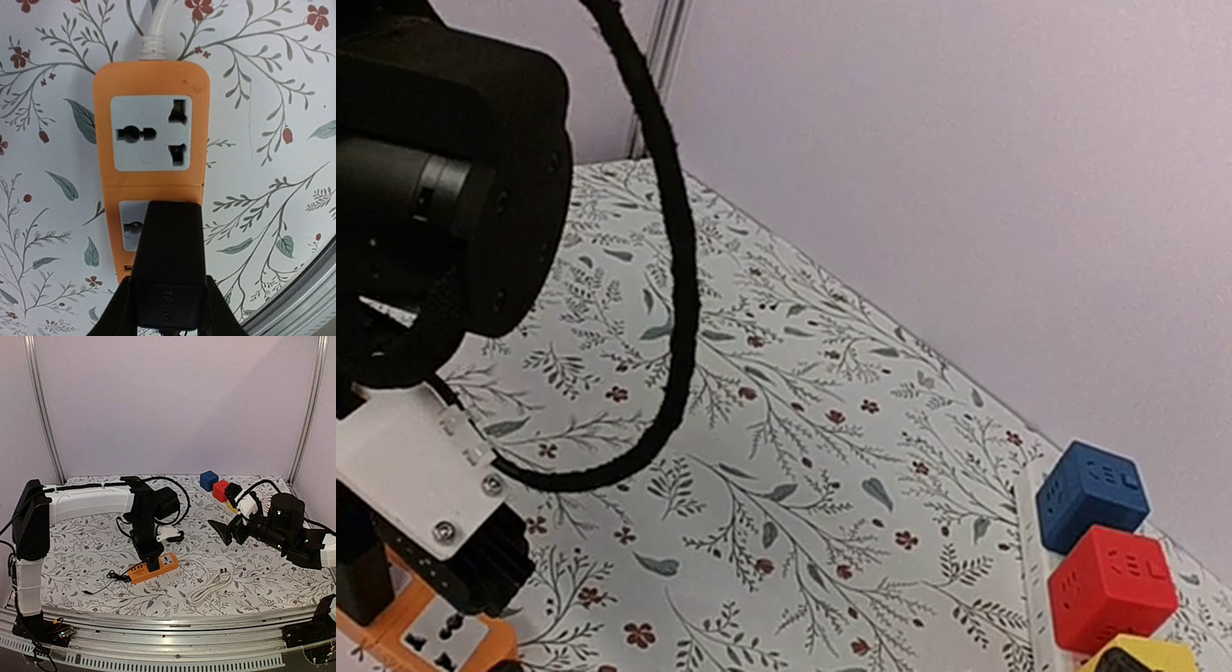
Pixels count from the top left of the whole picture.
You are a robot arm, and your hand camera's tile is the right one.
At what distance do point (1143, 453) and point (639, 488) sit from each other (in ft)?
1.435

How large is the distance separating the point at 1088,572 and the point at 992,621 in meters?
0.081

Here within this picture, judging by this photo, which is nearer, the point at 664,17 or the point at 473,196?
the point at 473,196

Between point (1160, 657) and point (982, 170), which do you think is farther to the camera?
point (982, 170)

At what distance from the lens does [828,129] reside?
2.240 feet

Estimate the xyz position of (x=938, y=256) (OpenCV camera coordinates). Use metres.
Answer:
(0.153, -0.079, 0.630)

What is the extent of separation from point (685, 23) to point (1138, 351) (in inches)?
26.64

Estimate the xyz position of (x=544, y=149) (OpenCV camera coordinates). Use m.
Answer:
(-0.057, -0.045, 0.143)

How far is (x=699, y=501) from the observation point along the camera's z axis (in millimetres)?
412

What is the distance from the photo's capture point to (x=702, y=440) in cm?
45.9

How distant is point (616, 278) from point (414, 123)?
48.8cm

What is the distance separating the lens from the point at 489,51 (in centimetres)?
13.0

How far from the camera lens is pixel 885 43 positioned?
1.996ft

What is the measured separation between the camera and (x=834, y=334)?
62.7 centimetres

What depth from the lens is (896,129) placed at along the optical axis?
2.053ft

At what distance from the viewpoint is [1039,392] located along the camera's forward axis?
584 millimetres

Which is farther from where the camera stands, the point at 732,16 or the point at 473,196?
the point at 732,16
